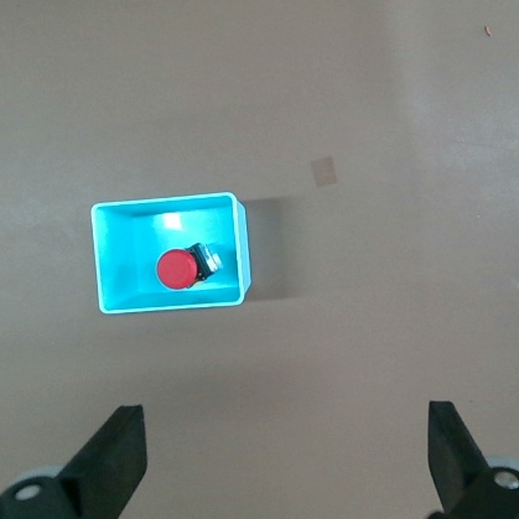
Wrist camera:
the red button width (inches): 1.4
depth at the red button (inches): 17.7
